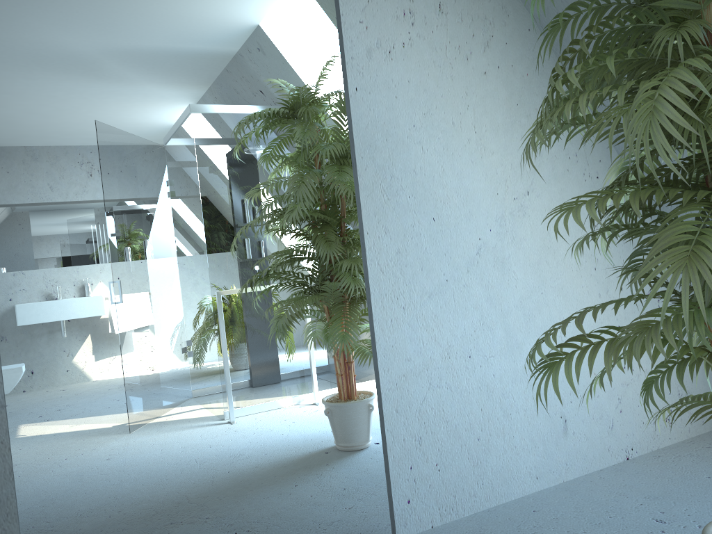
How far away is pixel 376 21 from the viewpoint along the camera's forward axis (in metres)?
2.14

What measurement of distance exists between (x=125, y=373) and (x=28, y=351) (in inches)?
10.0

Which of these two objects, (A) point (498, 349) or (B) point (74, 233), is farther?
(A) point (498, 349)

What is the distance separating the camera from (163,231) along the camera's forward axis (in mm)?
1807

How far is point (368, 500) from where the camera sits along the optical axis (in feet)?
6.80

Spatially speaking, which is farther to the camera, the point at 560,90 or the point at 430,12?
the point at 430,12

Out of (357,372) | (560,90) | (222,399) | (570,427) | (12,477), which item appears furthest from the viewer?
(570,427)

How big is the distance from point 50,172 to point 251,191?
0.56 meters

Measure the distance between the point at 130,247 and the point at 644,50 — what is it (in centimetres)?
139

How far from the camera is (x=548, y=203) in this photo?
8.09ft

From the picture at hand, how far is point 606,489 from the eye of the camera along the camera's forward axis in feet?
7.63

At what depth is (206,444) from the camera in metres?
1.84

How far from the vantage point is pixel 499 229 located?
7.71 ft

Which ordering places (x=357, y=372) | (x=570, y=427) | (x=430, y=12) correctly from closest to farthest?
(x=357, y=372), (x=430, y=12), (x=570, y=427)

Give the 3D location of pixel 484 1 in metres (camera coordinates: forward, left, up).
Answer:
(2.36, -0.49, 1.02)

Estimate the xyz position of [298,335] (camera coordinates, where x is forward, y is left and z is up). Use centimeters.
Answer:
(198, 18, -22)

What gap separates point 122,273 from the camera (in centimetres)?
175

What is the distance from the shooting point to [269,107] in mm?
1971

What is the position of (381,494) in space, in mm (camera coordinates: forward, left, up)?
(2095, -86, -771)

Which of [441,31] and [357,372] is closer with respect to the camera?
[357,372]

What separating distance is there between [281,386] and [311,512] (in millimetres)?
420

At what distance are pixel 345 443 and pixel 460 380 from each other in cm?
49

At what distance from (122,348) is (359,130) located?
1029mm
